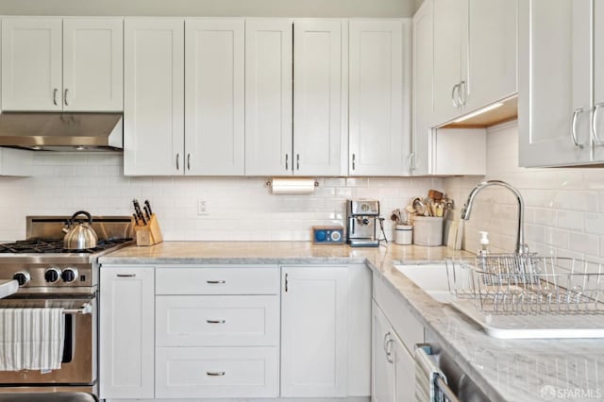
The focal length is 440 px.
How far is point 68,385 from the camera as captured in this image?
2.41 metres

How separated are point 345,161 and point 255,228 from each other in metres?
0.83

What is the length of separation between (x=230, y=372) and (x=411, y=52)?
87.8 inches

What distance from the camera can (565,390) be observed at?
33.2 inches

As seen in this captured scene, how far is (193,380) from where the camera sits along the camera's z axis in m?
2.50

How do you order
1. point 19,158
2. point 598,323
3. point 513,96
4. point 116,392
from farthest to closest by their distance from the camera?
point 19,158
point 116,392
point 513,96
point 598,323

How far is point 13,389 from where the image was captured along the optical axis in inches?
93.9

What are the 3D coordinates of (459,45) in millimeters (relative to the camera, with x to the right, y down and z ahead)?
(702, -693, 1979)

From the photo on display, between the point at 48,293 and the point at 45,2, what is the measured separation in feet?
6.54

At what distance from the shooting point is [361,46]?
2.83m

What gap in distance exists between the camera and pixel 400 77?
284cm

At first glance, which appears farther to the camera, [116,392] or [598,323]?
[116,392]

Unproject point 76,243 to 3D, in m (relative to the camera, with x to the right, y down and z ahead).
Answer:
(-1.28, 0.24, 2.51)

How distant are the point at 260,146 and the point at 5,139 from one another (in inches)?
59.0

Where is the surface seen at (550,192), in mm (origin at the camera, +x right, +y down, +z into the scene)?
(1024, -33, 1824)

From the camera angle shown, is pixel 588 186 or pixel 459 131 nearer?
pixel 588 186

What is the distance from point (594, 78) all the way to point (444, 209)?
1.97m

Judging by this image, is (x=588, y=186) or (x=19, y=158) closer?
(x=588, y=186)

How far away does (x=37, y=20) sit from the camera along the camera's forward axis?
280 centimetres

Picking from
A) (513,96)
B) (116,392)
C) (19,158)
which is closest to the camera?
(513,96)

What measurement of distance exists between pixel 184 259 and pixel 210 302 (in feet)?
0.94

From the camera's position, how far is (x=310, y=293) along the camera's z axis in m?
2.50

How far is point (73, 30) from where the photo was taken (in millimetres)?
2801
